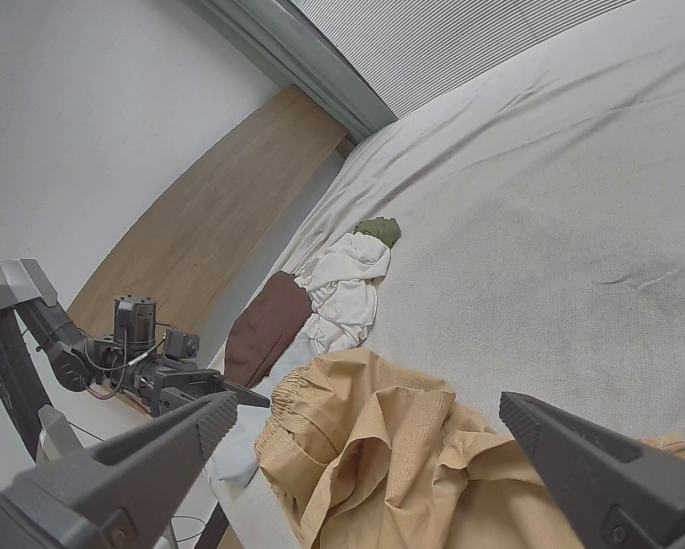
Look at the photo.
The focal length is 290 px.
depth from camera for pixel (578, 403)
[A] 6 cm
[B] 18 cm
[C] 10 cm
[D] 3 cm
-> [B]
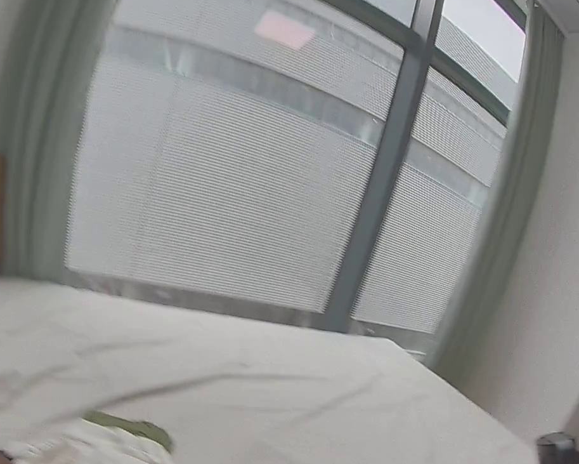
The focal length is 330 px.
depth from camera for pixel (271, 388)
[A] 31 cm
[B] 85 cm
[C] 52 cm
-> [B]
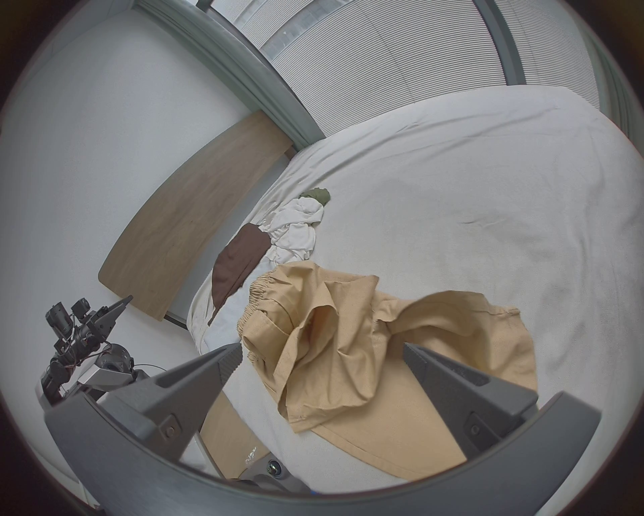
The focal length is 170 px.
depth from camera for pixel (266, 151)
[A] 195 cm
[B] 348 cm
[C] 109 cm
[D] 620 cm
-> [C]
